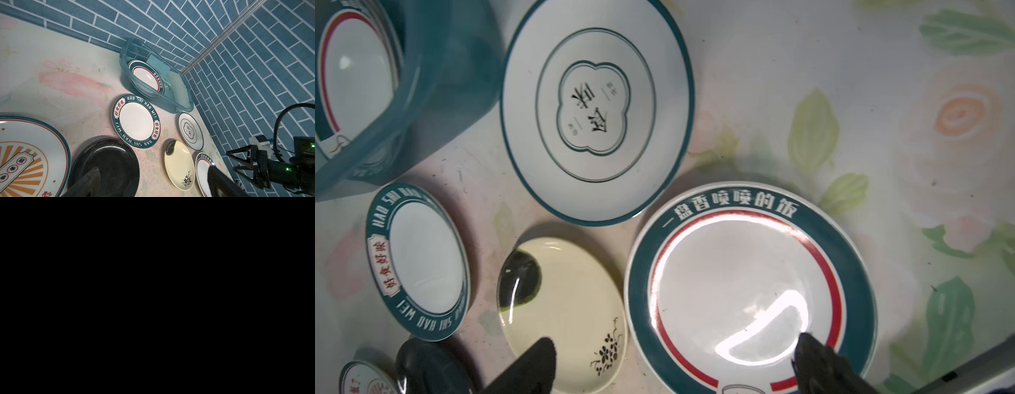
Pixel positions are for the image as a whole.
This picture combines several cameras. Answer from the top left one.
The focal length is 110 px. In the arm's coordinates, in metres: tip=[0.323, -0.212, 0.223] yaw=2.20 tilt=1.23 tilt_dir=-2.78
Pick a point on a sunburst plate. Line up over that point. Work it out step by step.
Sunburst plate: pixel (25, 153)
Spot straight below the gripper: (89, 190)
Gap right in the image ≈ -0.122 m
Gap up in the image ≈ 0.047 m
Image right, in the arm's axes = (cos(yaw), sin(yaw)) = (cos(2.20), sin(2.20)) = (-0.589, 0.808)
Image up, in the arm's axes = (-sin(yaw), cos(yaw)) = (-0.808, -0.589)
Move = gap right × image right + gap up × image up = -0.122 × (-0.589, 0.808) + 0.047 × (-0.808, -0.589) = (0.034, -0.126) m
Target = tip + move = (0.323, -0.212) + (0.034, -0.126) = (0.357, -0.338) m
Length of the move = √(0.034² + (-0.126)²) = 0.131 m
Lined up before moving (within 0.02 m)? 0.131 ≥ 0.02, so no
